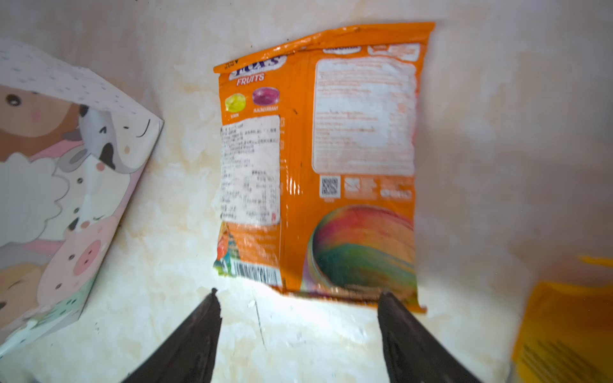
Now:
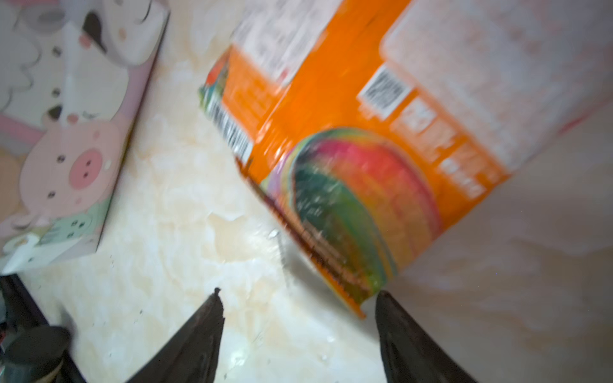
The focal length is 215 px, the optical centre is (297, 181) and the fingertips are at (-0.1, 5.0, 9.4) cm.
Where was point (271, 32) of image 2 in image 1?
[251, 201]
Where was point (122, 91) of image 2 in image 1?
[123, 191]
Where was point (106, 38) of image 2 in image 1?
[115, 158]
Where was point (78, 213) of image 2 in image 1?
[73, 293]
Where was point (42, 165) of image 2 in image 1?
[57, 266]
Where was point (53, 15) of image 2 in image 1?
[79, 154]
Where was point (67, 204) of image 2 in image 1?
[68, 289]
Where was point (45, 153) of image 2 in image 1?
[61, 257]
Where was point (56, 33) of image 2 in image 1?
[80, 167]
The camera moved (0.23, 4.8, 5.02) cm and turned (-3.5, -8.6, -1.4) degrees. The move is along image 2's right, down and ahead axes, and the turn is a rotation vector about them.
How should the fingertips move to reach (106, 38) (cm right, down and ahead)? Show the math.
Match in image 1: (115, 158)
Lens distortion: small
Corrected for the turn = (115, 158) rotated by (3.5, 8.6, 1.4) degrees = (164, 144)
Disparity in y = 144 - 38 = 106 px
Pixels from centre = 144 - 181 = -37 px
Depth = (focal length * move down - pixels from centre * move ahead) / disparity = (215 * 4.8 - (-37) * 5.02) / 106 = (1032 - (-185.74)) / 106 = 1217.74 / 106 = 11.5 cm
Right of the camera ≈ -10.2 cm
Down from the camera ≈ -7.2 cm
From the fingertips = (right, down, depth) - fingertips = (-10.2, -7.2, 11.5) - (-0.1, 5.0, 9.4) = (-10.1, -12.2, 2.1) cm
Is that point where the fingertips would close? no
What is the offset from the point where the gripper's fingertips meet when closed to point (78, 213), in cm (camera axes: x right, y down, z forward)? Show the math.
Match in image 1: (73, 293)
Lens distortion: small
Corrected for the turn = (73, 293) rotated by (3.5, 8.6, 1.4) degrees = (134, 260)
Disparity in x = 134 - 78 = 56 px
Pixels from centre = 134 - 297 = -163 px
Depth = (focal length * move right - pixels from centre * move ahead) / disparity = (215 * 0.23 - (-163) * 5.02) / 56 = (49.45 - (-818.26)) / 56 = 867.71 / 56 = 15.5 cm
Right of the camera = (x - centre x) * depth / focal length = (78 - 297) * 15.5 / 215 = -15.8 cm
Down from the camera = (y - centre y) * depth / focal length = (213 - 181) * 15.5 / 215 = 2.3 cm
From the fingertips = (right, down, depth) - fingertips = (-15.8, 2.3, 15.5) - (-0.1, 5.0, 9.4) = (-15.7, -2.7, 6.1) cm
Is that point where the fingertips would close? no
